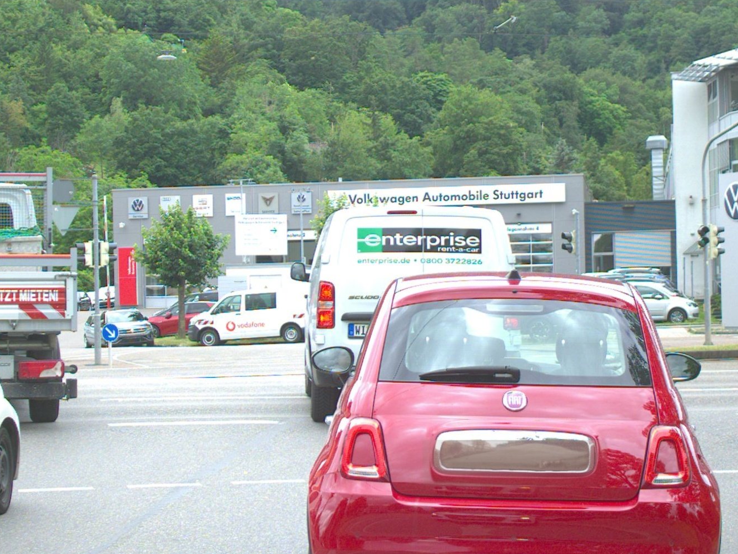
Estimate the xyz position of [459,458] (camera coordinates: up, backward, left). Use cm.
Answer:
(-66, -694, -33)

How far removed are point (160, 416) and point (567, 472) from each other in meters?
11.9

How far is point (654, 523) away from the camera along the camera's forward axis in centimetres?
686

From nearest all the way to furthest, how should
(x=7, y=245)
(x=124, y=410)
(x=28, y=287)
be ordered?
1. (x=28, y=287)
2. (x=7, y=245)
3. (x=124, y=410)

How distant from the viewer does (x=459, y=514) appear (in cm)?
689

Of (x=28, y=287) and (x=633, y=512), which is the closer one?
(x=633, y=512)

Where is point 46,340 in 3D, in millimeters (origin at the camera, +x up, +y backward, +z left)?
(-602, -18198, 3093)

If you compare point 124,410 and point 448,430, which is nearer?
point 448,430

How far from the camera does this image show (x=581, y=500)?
688cm

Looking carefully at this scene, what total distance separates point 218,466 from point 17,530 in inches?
138

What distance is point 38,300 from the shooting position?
15.8 m

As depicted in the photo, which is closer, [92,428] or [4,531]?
[4,531]

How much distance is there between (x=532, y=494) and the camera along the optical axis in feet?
22.8

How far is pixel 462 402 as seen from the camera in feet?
23.3

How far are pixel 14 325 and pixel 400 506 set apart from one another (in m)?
9.43

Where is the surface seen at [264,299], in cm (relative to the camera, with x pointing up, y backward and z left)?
(-80, -6780, 373)

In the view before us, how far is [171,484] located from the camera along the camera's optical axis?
1296cm

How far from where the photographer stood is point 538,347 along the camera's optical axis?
23.0 feet

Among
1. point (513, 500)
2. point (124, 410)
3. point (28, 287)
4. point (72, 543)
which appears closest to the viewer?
point (513, 500)

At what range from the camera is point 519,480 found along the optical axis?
696 cm

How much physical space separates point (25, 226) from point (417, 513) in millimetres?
12188

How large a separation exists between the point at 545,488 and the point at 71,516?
5169 millimetres

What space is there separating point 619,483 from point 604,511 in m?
0.12
